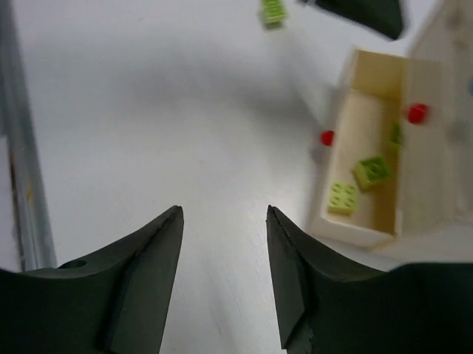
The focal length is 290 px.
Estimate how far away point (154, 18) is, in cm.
50.3
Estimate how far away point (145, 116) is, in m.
0.425
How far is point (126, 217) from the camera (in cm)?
36.8
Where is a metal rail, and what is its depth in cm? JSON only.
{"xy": [18, 147], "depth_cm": 41.9}
